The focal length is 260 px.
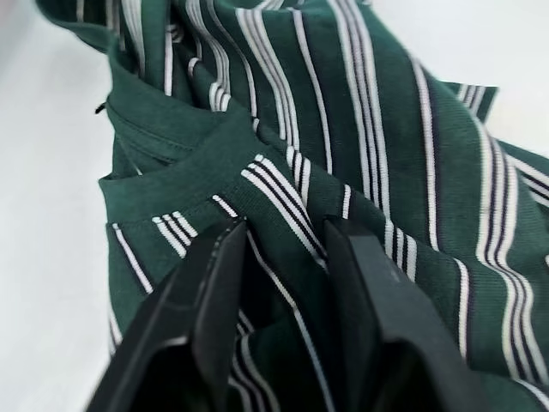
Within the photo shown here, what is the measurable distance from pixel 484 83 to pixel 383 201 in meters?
0.067

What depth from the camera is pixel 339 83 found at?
0.104 metres

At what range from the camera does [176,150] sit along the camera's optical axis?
0.100 m

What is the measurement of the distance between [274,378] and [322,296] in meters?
0.030

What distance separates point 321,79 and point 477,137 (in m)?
0.062

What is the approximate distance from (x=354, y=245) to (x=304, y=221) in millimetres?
24

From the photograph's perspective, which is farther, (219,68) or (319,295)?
(219,68)

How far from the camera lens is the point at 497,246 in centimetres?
9.2

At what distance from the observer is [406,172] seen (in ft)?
0.324

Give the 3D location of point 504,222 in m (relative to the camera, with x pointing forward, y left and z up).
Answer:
(0.092, -0.082, -0.001)

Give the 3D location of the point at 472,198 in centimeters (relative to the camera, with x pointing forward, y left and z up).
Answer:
(9.3, -7.1, 0.8)

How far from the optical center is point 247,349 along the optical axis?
8.8 centimetres

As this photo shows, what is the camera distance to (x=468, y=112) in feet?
0.307

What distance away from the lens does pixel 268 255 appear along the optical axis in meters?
0.094

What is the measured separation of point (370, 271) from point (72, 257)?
0.423 ft

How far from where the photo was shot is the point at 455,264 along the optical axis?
0.090 meters

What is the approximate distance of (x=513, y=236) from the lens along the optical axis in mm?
92

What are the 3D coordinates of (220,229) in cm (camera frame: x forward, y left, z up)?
(8.8, 1.8, -0.3)

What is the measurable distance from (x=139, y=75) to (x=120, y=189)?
5.1 centimetres
